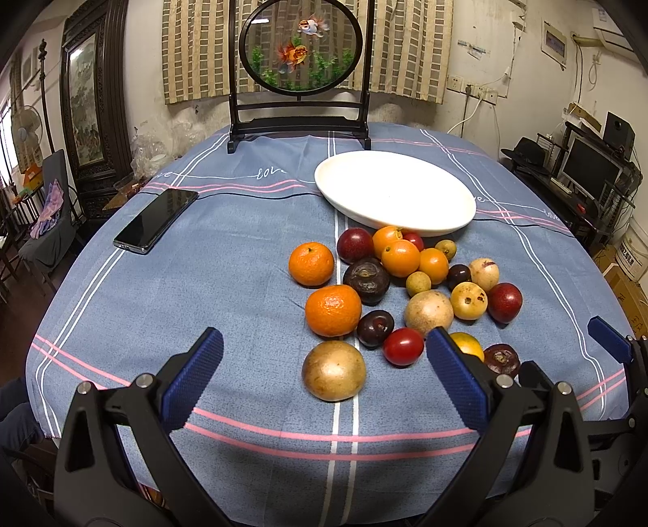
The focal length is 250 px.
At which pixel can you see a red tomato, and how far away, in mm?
(403,346), 173 mm

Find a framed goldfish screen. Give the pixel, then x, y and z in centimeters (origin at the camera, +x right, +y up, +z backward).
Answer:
[299,73], at (-6.0, 45.7, -49.5)

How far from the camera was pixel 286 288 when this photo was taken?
241 millimetres

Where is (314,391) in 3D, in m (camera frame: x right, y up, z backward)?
(-0.007, -0.092, -0.153)

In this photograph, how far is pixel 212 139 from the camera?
583 mm

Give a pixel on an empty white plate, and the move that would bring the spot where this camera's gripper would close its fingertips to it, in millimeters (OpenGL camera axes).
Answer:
[395, 192], offset (116, 140, -256)

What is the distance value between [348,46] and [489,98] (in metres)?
1.09

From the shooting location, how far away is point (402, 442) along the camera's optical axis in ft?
0.42

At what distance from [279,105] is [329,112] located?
0.69 metres

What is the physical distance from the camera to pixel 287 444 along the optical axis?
0.13m

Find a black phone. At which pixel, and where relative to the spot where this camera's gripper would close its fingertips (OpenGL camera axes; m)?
(156,221), offset (-0.250, 0.088, -0.178)

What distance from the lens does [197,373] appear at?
0.258 ft

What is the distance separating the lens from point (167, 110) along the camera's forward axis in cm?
105.4

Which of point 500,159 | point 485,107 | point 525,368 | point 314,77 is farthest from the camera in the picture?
point 500,159

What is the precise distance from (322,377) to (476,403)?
11.0 centimetres

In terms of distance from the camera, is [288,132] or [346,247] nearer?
[346,247]

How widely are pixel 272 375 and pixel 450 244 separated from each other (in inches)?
9.32

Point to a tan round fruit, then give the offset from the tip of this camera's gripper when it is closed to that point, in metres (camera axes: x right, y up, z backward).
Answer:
(333,369), offset (0.007, -0.040, -0.024)

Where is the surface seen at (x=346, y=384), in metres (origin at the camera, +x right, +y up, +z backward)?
(0.015, -0.085, -0.151)

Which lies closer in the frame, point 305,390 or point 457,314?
point 305,390

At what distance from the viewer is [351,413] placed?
0.15 metres

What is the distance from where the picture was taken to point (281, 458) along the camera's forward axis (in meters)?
0.12
